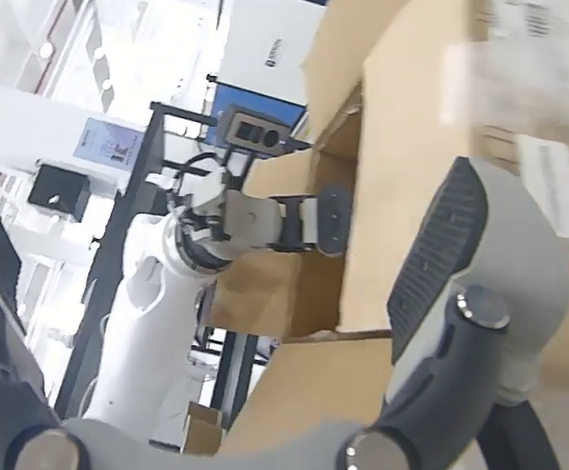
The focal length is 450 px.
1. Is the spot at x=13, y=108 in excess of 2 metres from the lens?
yes
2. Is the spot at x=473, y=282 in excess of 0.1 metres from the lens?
no
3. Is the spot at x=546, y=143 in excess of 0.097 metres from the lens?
yes
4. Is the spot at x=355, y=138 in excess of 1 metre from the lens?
no
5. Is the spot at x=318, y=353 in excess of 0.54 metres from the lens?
no
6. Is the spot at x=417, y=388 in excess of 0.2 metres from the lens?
no
